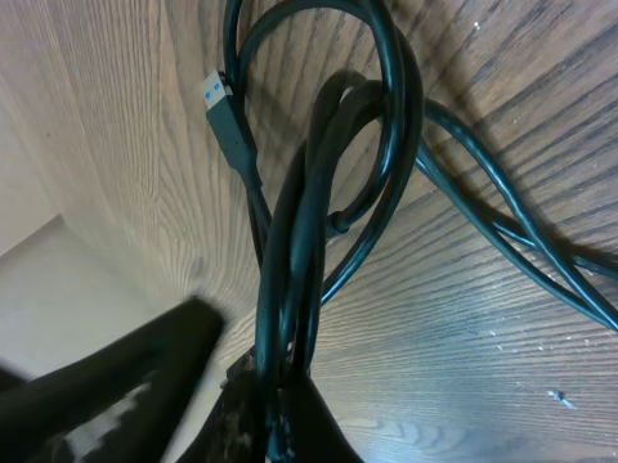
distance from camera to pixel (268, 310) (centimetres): 8.3
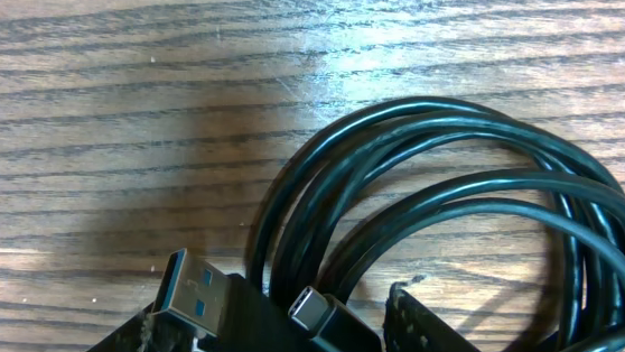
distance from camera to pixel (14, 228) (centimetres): 9.6
